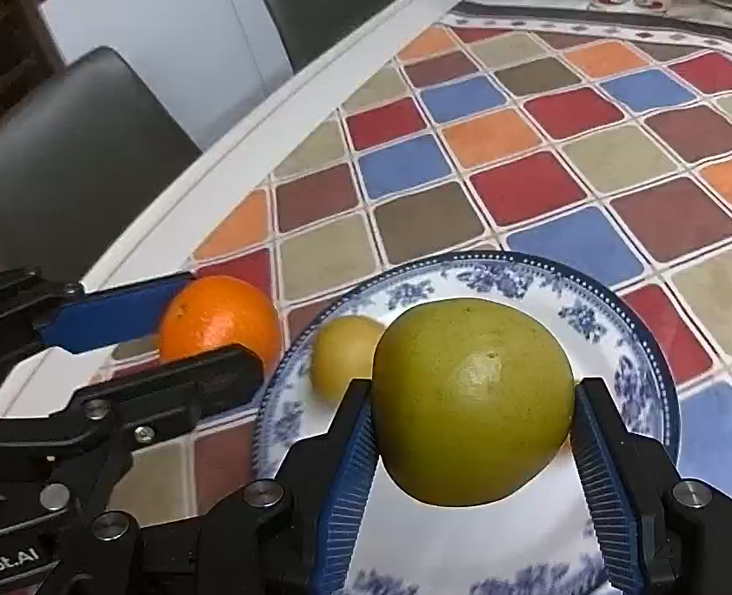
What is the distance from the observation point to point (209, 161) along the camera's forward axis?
0.530 m

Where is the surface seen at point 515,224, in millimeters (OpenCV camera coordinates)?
(99, -48, 343)

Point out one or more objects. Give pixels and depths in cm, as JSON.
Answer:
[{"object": "plate", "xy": [469, 589], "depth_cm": 20.6}, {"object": "large green citrus", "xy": [473, 399], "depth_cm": 10.2}, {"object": "yellow fruit", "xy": [342, 351], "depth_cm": 26.6}]

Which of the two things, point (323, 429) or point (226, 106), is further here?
point (226, 106)

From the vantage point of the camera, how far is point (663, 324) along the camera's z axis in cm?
26.0

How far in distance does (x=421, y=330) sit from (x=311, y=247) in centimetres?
29.0

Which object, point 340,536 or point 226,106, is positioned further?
point 226,106

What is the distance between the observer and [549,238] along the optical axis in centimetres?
32.7

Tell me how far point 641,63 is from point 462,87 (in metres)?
0.177

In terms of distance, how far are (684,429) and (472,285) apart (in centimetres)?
14.6

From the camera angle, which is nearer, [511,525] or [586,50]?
[511,525]

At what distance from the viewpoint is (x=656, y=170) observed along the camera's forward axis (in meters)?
0.333

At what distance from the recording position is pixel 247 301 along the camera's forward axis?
157 millimetres

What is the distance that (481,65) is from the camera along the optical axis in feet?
1.638

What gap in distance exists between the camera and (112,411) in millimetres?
117

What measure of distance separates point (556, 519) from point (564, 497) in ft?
0.038

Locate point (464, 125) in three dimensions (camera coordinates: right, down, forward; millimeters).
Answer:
(82, -146, 435)

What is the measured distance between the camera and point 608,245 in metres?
0.307
